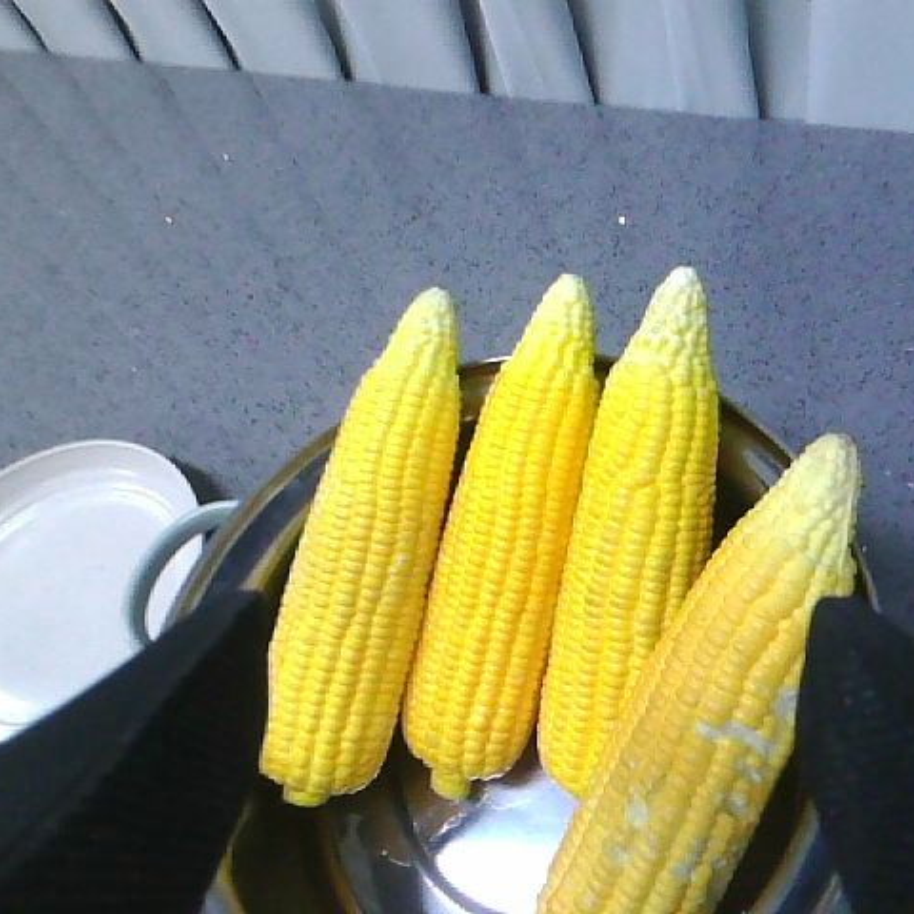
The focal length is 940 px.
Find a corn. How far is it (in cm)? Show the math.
Location: (345, 633)
Opposite edges: (305, 804), (426, 292)
Span in the image = √((426 − 305)² + (804 − 292)²) = 526 px
Physical span ≈ 18.4 cm
Depth = focal length × physical span / span in the image = 940 × 18.4 / 526 = 32.9 cm
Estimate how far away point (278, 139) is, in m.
0.74
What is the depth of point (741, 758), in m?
0.26
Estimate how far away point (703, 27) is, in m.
0.56
